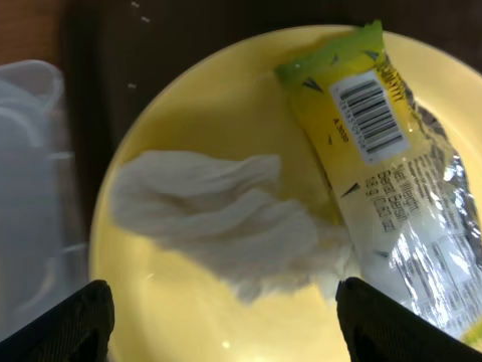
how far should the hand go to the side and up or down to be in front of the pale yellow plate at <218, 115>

Left 0.1 cm, up 3.7 cm.

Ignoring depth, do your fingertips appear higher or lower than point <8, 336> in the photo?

Higher.

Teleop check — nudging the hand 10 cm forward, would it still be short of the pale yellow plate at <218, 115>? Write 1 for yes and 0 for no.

0

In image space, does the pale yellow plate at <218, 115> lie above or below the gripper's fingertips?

Above.

